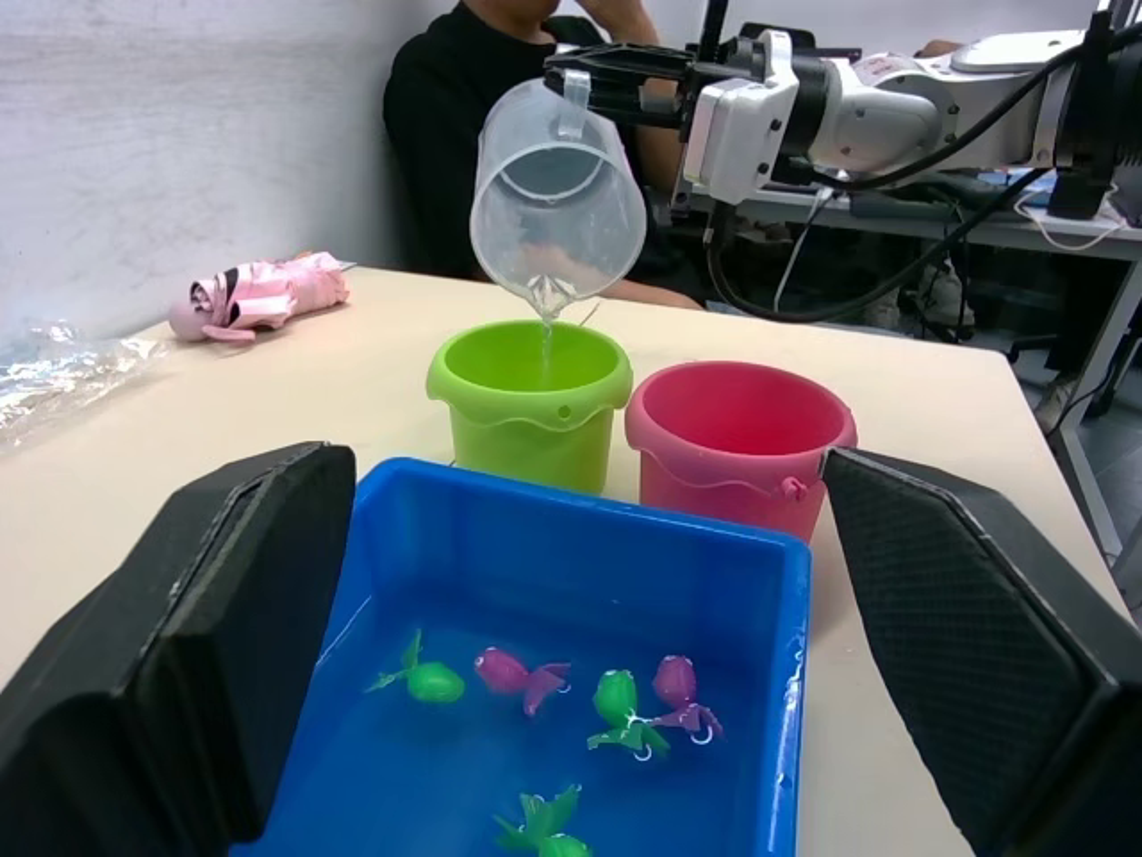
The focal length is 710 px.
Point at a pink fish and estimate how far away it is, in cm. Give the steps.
Position in the image: (502, 670)
Opposite edges: (477, 673), (561, 692)
Apparent span = √((561 − 477)² + (692 − 673)²) = 86 px
Real span ≈ 3.7 cm
Distance from the camera = focal length × real span ÷ apparent span = 710 × 3.7 ÷ 86 = 30.5 cm
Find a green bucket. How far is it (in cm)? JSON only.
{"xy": [532, 424], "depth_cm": 40.0}
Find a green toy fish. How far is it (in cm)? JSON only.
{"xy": [616, 697], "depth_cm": 28.5}
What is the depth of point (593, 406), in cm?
40.8
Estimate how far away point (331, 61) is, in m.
0.908
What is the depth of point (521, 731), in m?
0.285
